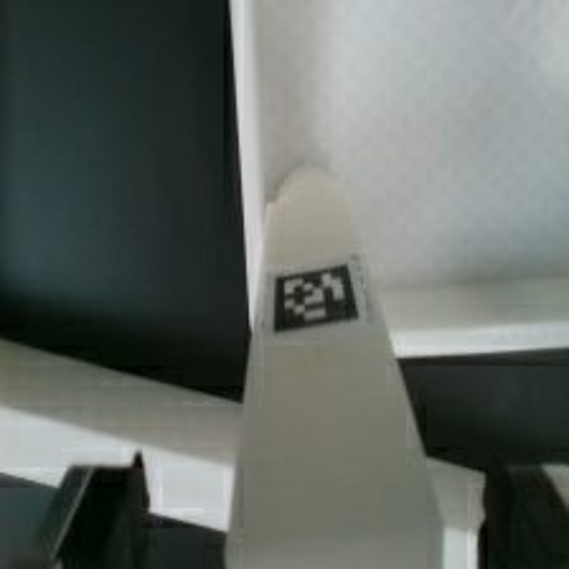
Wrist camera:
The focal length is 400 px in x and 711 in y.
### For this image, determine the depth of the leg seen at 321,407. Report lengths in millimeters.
From the viewpoint of this photo, the leg seen at 321,407 is 75 mm away.

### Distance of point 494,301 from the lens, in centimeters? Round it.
In camera coordinates, point 494,301 has a depth of 19 cm.

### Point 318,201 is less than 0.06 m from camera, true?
No.

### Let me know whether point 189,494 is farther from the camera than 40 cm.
No.

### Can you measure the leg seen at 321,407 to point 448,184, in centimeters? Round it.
The leg seen at 321,407 and point 448,184 are 13 cm apart.

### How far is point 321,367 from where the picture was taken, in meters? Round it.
Point 321,367 appears at a camera distance of 0.08 m.

